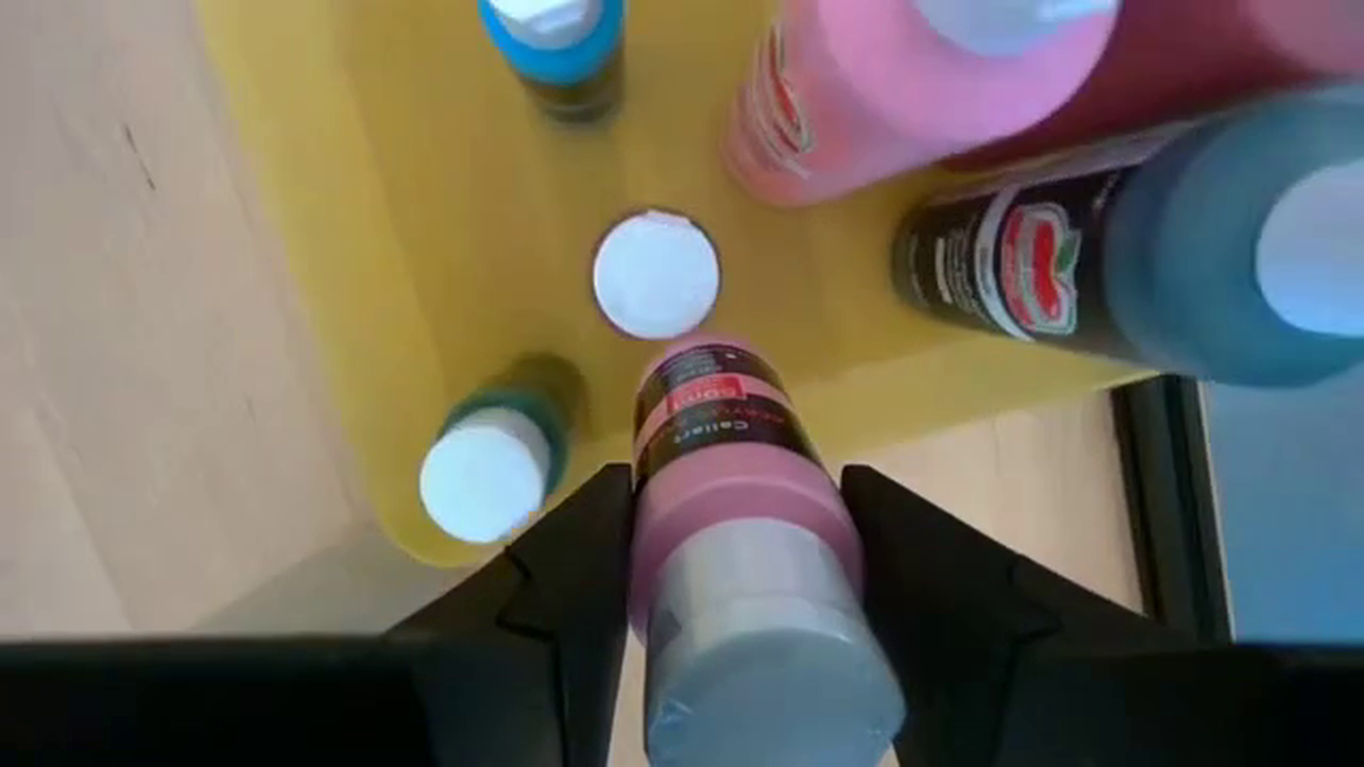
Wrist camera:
Q1. Quick check: width of the white cap located at column 655, row 269 in millimetres? Reply in plain English.
A1. To fit around the white cap located at column 655, row 269, the fingers should spread 27mm.

